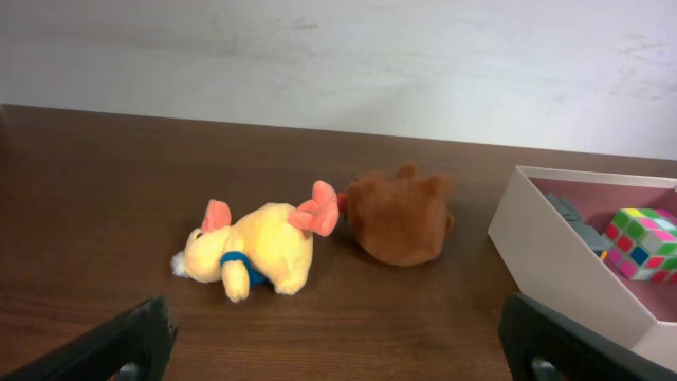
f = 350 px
how far is the brown plush toy @ <394, 205> off the gripper centerline, left or right? Roughly is fine. Tell me briefly.
Best guess: 5 centimeters to the right.
tcp to the brown plush toy @ <394, 205> along the approach axis, how far
Roughly is fine. Tell me briefly.
22 centimeters.
